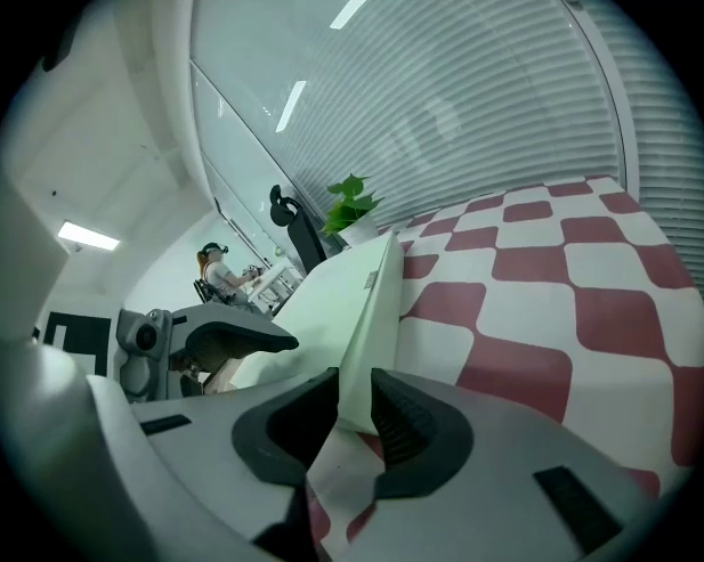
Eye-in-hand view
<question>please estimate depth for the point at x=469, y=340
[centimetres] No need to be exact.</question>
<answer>14cm</answer>
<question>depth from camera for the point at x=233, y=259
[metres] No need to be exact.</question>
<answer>3.06m</answer>
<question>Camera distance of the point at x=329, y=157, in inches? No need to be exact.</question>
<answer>22in</answer>
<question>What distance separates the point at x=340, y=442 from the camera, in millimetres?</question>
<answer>124mm</answer>
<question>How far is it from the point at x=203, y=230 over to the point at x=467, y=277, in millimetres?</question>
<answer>4107mm</answer>
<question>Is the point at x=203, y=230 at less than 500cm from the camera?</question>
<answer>yes</answer>
